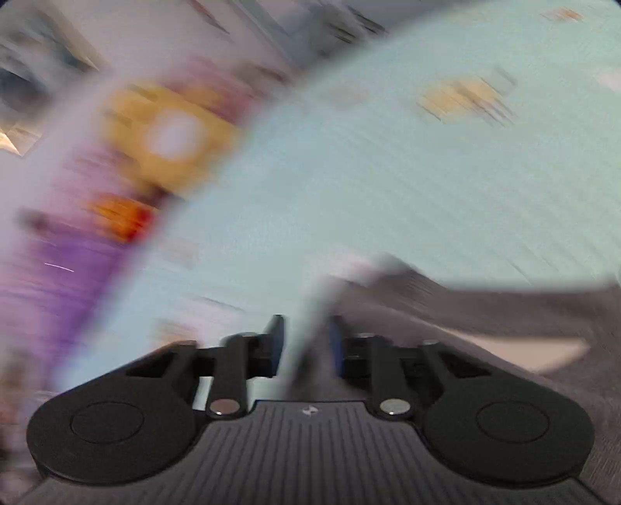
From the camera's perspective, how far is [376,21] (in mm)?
1428

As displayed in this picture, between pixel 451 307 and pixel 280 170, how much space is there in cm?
40.3

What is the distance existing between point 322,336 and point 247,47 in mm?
2328

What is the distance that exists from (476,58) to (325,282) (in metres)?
0.397

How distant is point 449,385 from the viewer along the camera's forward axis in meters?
0.062

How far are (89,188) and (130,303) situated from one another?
0.774 metres

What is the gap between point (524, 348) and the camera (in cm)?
9.7

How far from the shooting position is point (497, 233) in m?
0.148

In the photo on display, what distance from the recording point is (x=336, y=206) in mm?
284

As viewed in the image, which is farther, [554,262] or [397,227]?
[397,227]

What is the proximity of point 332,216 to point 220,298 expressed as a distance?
15.8cm

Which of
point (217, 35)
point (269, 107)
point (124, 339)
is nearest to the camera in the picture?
point (124, 339)

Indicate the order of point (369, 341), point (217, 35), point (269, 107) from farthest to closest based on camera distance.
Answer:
point (217, 35)
point (269, 107)
point (369, 341)

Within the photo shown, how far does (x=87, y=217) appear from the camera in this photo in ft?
3.218

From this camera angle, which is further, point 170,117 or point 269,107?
point 269,107

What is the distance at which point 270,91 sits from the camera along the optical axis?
1.789m

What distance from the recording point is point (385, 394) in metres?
0.062

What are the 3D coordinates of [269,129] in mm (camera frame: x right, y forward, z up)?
(-132, 826, 385)

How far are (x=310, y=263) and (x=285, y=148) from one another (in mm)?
375

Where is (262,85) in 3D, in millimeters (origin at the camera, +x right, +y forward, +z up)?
(-360, 1790, 1201)

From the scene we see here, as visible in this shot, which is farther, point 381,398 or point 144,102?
point 144,102

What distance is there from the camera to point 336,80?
2.449 ft

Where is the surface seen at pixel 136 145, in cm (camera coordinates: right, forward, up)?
(-73.2, 98.4, 45.2)
